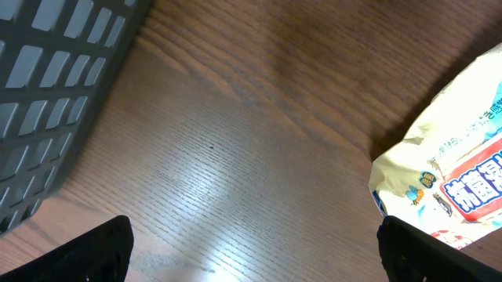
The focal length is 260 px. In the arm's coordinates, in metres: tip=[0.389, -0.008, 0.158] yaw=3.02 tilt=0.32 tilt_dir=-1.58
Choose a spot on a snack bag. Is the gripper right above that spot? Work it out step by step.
Snack bag: pixel (436, 176)
Going straight down, the gripper lands at: (257, 152)
Gap right in the picture ~ 0.159 m
Gap up in the picture ~ -0.014 m
Picture right, in the arm's axes = (cos(yaw), sin(yaw)) = (cos(3.02), sin(3.02)) = (-0.993, 0.121)
Picture up, in the arm's axes = (-sin(yaw), cos(yaw)) = (-0.121, -0.993)
Move = gap right * picture right + gap up * picture up = 0.159 * (-0.993, 0.121) + (-0.014) * (-0.121, -0.993) = (-0.156, 0.033) m
Goal = tip + move = (0.389, -0.008) + (-0.156, 0.033) = (0.233, 0.025) m
Distance to move = sqrt((-0.156)**2 + 0.033**2) = 0.159 m
Lined up (within 0.02 m)? 0.159 >= 0.02, so no
